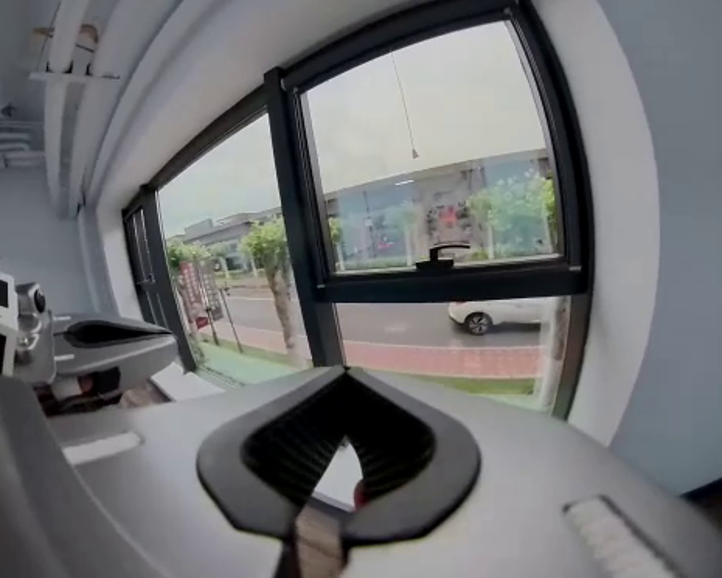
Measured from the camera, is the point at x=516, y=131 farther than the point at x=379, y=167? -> no
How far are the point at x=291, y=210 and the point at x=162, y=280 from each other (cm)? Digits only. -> 162.9
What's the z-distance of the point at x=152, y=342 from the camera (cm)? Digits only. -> 17.4
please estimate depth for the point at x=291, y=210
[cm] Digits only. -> 76.6
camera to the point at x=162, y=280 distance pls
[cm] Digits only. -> 158.1
